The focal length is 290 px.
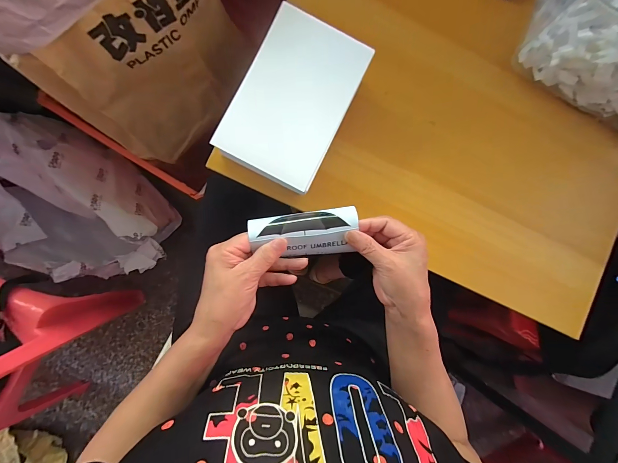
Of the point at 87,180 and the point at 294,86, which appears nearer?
the point at 294,86

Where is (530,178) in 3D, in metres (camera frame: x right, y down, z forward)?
(0.345, -0.082, 0.460)

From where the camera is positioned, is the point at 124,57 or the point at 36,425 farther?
the point at 36,425

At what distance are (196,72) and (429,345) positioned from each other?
55.4 centimetres

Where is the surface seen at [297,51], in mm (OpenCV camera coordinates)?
(-14, -207, 339)

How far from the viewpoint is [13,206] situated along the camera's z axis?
0.751 meters

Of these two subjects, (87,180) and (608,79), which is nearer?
(608,79)

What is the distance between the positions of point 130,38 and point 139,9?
44 millimetres

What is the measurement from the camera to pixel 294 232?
1.026ft

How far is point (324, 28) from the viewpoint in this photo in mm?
335

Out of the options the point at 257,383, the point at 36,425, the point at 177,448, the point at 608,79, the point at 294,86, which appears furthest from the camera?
the point at 36,425

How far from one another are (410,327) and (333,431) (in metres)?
0.138

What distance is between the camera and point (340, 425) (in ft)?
0.789

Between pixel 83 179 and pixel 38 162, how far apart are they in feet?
0.329

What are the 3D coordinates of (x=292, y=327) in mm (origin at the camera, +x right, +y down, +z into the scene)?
(-26, 146, 438)

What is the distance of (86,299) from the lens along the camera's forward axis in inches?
26.49

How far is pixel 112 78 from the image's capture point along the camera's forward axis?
443 mm

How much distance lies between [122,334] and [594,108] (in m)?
1.191

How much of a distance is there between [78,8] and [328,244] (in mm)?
401

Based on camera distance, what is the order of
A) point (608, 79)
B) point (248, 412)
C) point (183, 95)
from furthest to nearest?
point (183, 95) > point (608, 79) > point (248, 412)

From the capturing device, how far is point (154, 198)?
795 mm

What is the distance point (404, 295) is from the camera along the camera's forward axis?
308mm

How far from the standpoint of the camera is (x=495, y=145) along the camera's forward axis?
0.450m
